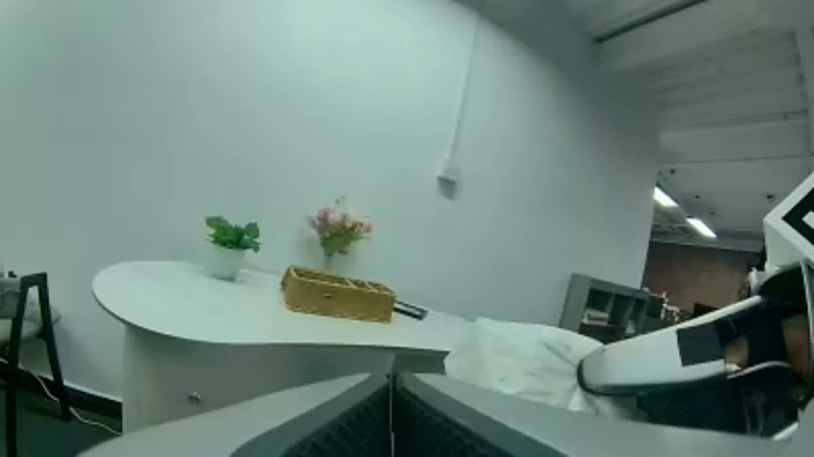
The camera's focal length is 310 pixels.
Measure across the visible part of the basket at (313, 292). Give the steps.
True span ≈ 32.9 cm
Edges: (283, 286), (391, 308)
Span in the image = √((391 − 283)² + (308 − 286)²) = 110 px
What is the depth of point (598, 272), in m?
1.967
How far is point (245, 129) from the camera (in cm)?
108.4
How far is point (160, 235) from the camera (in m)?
0.982
